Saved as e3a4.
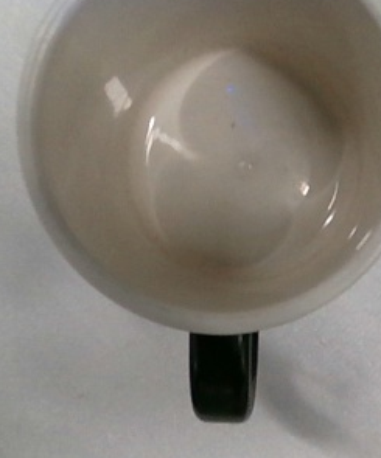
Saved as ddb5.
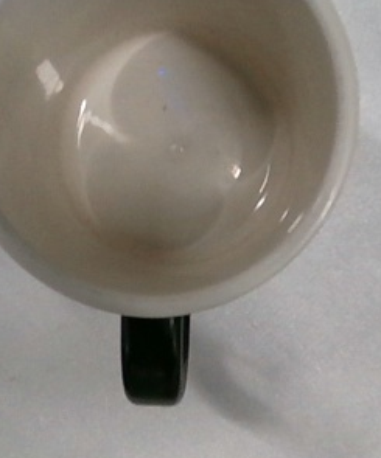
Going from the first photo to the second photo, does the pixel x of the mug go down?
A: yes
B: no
A

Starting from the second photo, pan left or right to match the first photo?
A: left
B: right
A

